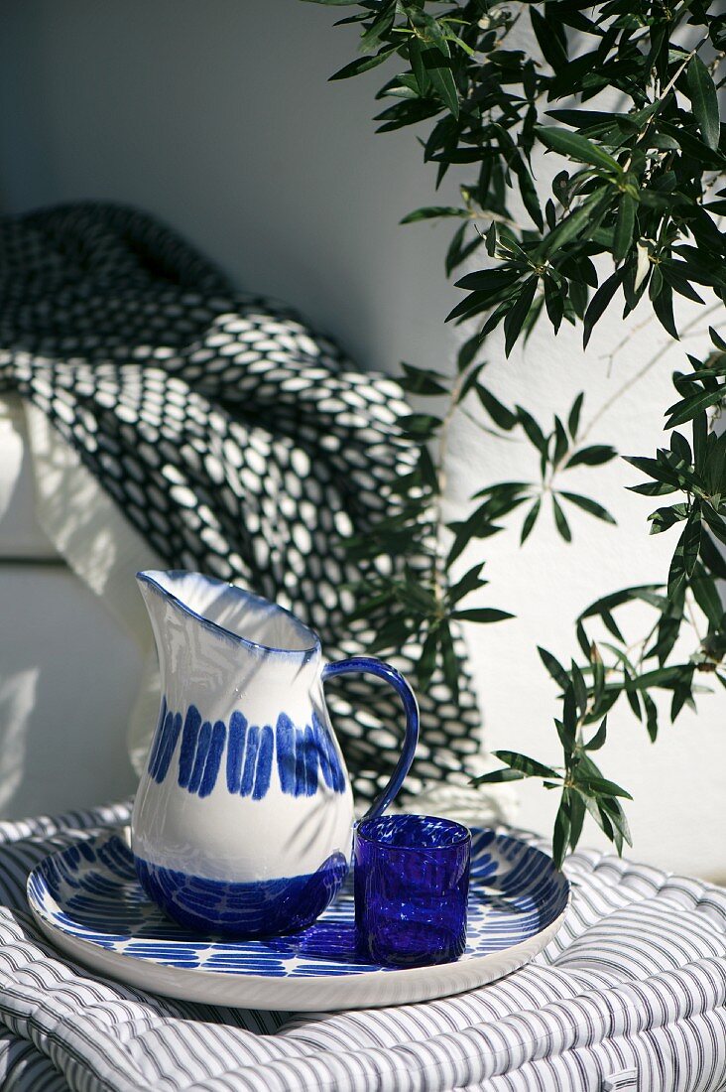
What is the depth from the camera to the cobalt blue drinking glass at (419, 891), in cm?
175.4
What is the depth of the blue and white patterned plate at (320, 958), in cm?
177.4
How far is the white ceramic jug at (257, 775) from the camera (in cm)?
177.5
